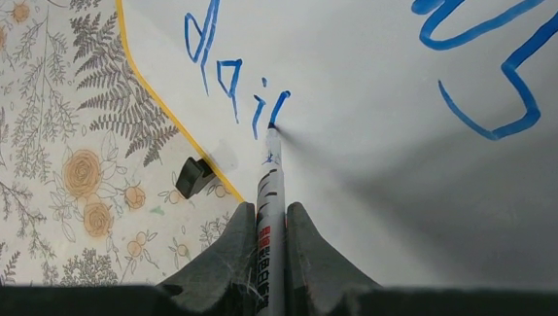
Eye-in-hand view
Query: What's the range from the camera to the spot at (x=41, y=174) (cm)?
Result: 35.6 centimetres
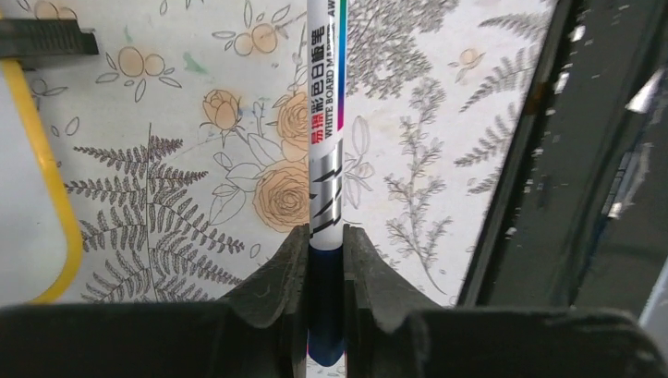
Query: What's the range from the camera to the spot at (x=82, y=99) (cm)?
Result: 18.1 centimetres
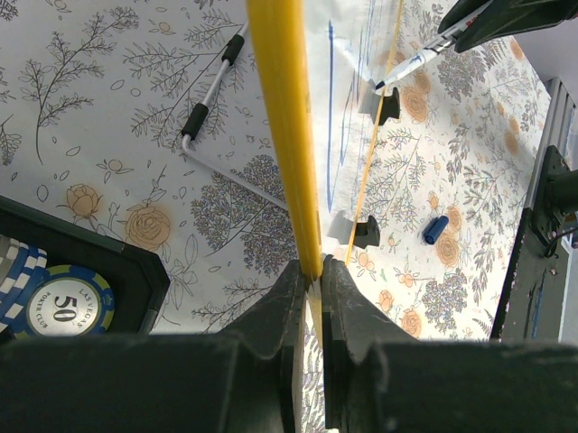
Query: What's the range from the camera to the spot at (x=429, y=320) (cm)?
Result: 37.2 centimetres
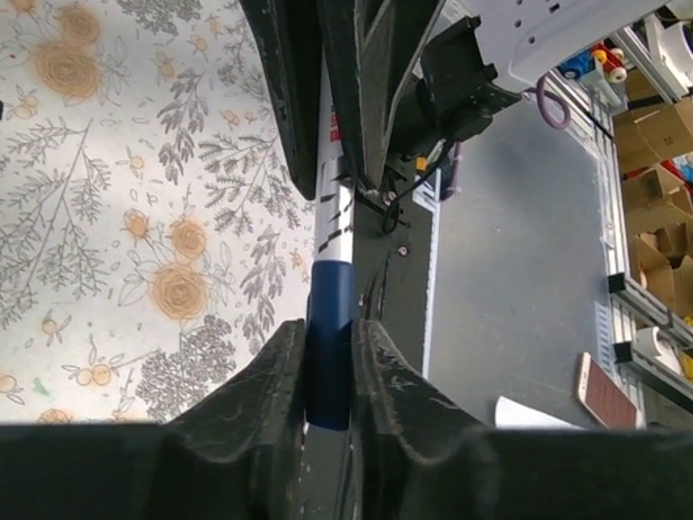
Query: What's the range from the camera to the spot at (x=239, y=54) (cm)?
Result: 49.7 centimetres
